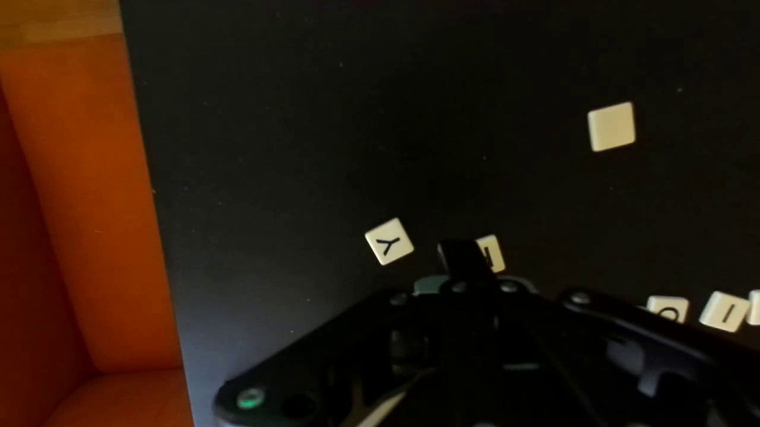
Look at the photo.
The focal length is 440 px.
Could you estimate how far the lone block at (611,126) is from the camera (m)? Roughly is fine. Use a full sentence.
The estimated depth of the lone block at (611,126) from the camera is 0.20 meters.
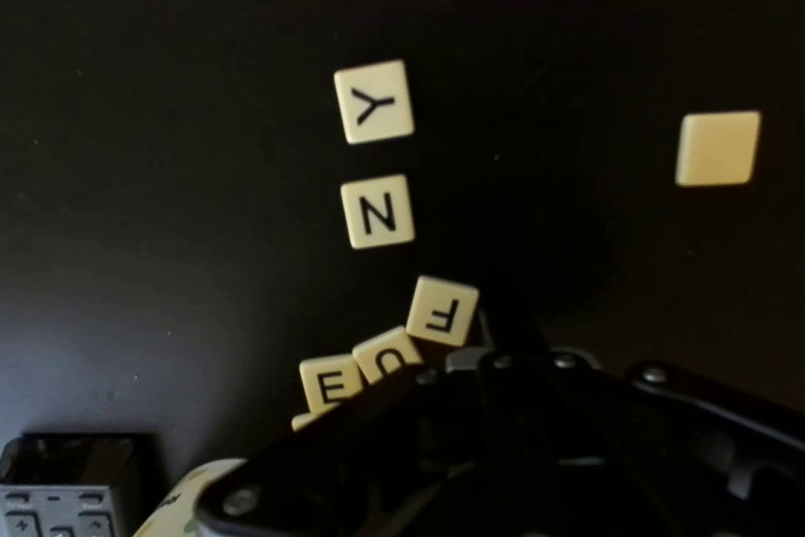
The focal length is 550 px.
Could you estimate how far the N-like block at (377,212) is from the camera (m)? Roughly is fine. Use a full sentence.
The estimated depth of the N-like block at (377,212) from the camera is 0.16 meters.
